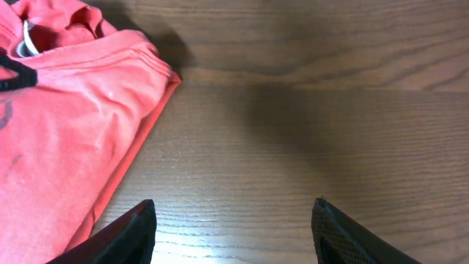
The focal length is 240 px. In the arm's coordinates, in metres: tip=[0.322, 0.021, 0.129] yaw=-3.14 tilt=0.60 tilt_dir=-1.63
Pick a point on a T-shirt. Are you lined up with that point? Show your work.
T-shirt: pixel (66, 110)
Going straight down, the gripper lands at: (227, 191)
Error right in the image ≈ -0.151 m
Error up in the image ≈ 0.073 m
Image right, in the arm's axes = (cos(yaw), sin(yaw)) = (cos(-3.14), sin(-3.14)) = (-1.000, -0.002)
Image up, in the arm's axes = (-sin(yaw), cos(yaw)) = (0.002, -1.000)
Move = error right × image right + error up × image up = -0.151 × (-1.000, -0.002) + 0.073 × (0.002, -1.000) = (0.151, -0.073) m
Target = tip + move = (0.322, 0.021) + (0.151, -0.073) = (0.473, -0.052) m
Length of the move = √(0.151² + (-0.073)²) = 0.168 m
Lined up (within 0.02 m)? 0.168 ≥ 0.02, so no
